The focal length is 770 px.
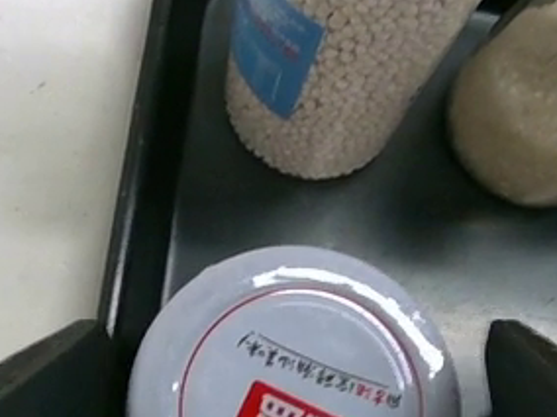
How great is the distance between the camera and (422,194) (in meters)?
0.259

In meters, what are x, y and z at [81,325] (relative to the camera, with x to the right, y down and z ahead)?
(-0.036, 0.022, 0.142)

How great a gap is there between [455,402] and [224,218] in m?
0.121

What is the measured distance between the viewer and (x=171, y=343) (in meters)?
0.138

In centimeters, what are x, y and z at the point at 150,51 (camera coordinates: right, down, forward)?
(-3.9, -4.7, 23.8)

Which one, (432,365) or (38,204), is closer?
(432,365)

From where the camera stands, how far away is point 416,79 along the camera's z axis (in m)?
0.202

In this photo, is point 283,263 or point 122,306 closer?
point 283,263

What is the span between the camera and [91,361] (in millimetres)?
137

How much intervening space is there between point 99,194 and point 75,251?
20mm

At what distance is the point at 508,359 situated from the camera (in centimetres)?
12.5

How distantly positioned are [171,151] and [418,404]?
13.4 cm

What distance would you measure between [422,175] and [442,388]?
0.131 meters

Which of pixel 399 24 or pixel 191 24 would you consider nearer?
pixel 399 24

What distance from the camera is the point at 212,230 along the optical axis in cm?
24.5

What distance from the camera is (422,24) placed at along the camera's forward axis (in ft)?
0.558

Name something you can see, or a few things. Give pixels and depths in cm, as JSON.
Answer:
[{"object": "white-capped jar", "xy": [297, 412], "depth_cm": 13.6}]

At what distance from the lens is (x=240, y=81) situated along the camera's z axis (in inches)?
8.84
